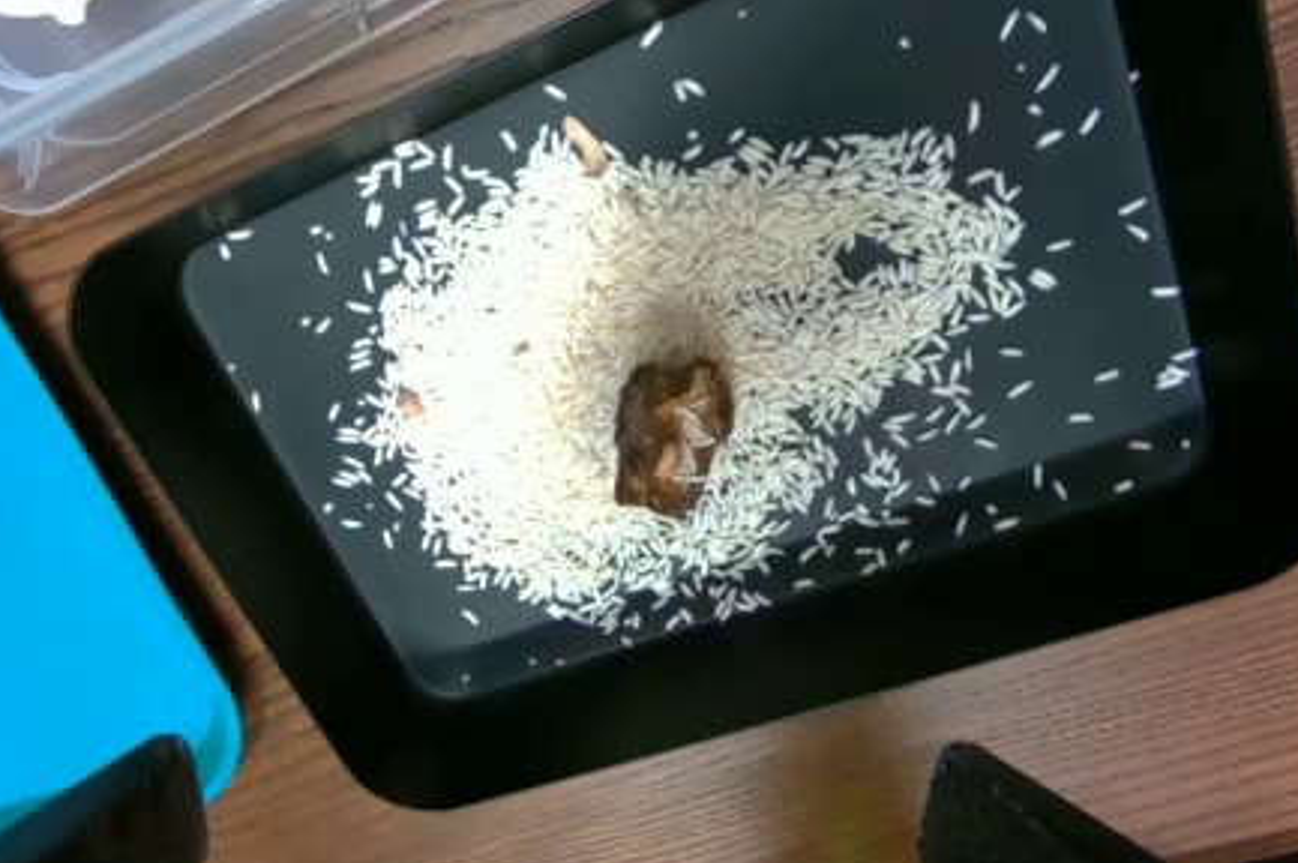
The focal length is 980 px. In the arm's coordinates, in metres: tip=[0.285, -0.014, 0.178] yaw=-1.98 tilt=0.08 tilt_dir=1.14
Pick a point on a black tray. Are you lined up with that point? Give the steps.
Black tray: pixel (469, 711)
Where the gripper would land: (620, 289)
Offset right in the image ≈ -0.045 m
Offset up in the image ≈ -0.146 m
Image right, in the arm's axes = (cos(yaw), sin(yaw)) = (cos(-1.98), sin(-1.98)) = (-0.398, -0.917)
Image up, in the arm's axes = (-sin(yaw), cos(yaw)) = (0.917, -0.398)
Move = offset right × image right + offset up × image up = -0.045 × (-0.398, -0.917) + (-0.146) × (0.917, -0.398) = (-0.116, 0.099) m
Goal = tip + move = (0.285, -0.014) + (-0.116, 0.099) = (0.169, 0.085) m
Distance to move = √((-0.116)² + 0.099²) = 0.153 m
Lined up (within 0.02 m)? 0.153 ≥ 0.02, so no
